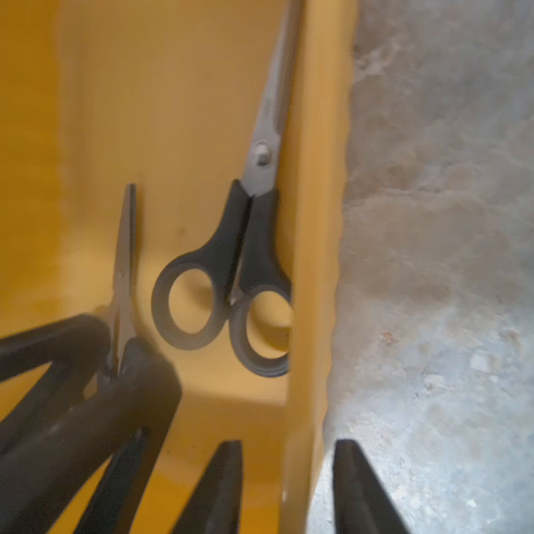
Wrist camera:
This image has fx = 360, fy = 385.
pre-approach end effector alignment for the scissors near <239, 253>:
Left by 2.1 cm; up by 1.7 cm
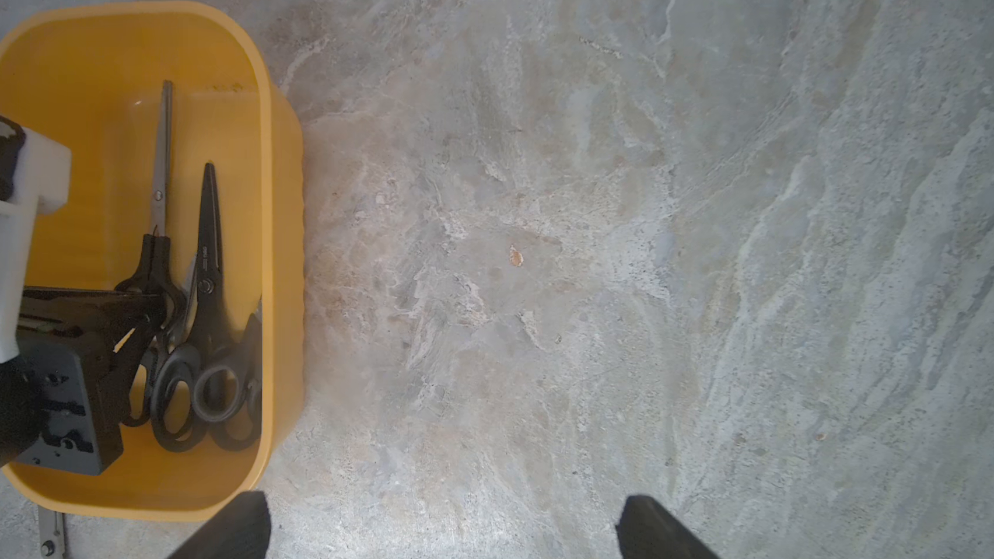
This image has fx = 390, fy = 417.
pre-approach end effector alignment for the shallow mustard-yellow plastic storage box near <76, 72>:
Left by 21.6 cm; up by 9.0 cm
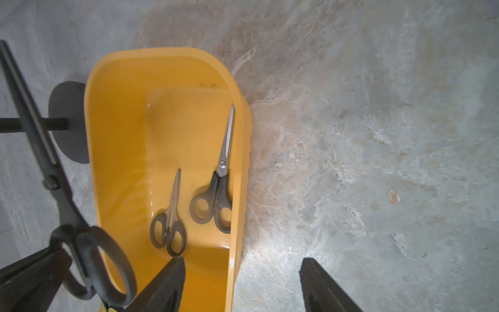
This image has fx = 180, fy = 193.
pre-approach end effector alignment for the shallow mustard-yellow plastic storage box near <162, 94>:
Left by 10.0 cm; up by 6.4 cm
